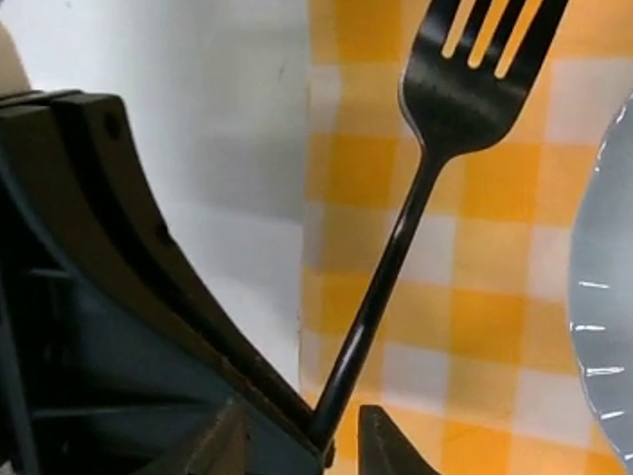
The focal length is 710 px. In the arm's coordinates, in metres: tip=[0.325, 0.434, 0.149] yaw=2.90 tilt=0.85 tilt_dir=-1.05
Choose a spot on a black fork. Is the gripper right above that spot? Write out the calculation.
Black fork: pixel (461, 105)
Going straight down, the gripper lands at: (528, 308)
Error right in the picture: about 0.011 m (as if seen from straight overhead; perspective puts the point's pixel left of the landing spot)
Error up in the picture: about 0.064 m
Picture right, in the arm's axes = (cos(yaw), sin(yaw)) = (cos(2.90), sin(2.90)) = (-0.971, 0.239)
Picture up, in the arm's axes = (-sin(yaw), cos(yaw)) = (-0.239, -0.971)
Move = error right * picture right + error up * picture up = 0.011 * (-0.971, 0.239) + 0.064 * (-0.239, -0.971) = (-0.026, -0.060) m
Goal = tip + move = (0.325, 0.434) + (-0.026, -0.060) = (0.299, 0.374) m
Distance to move = sqrt((-0.026)^2 + (-0.060)^2) = 0.065 m
Lined up (within 0.02 m)? 0.065 >= 0.02, so no
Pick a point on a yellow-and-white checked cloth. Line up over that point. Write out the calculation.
Yellow-and-white checked cloth: pixel (473, 366)
Going straight down, the gripper lands at: (528, 308)
Error right in the picture: about -0.018 m
Error up in the picture: about -0.024 m
Picture right, in the arm's axes = (cos(yaw), sin(yaw)) = (cos(2.90), sin(2.90)) = (-0.971, 0.239)
Picture up, in the arm's axes = (-sin(yaw), cos(yaw)) = (-0.239, -0.971)
Move = error right * picture right + error up * picture up = -0.018 * (-0.971, 0.239) + (-0.024) * (-0.239, -0.971) = (0.023, 0.019) m
Goal = tip + move = (0.325, 0.434) + (0.023, 0.019) = (0.348, 0.453) m
Distance to move = sqrt(0.023^2 + 0.019^2) = 0.030 m
Lined up before the move (within 0.02 m)? 0.030 >= 0.02, so no
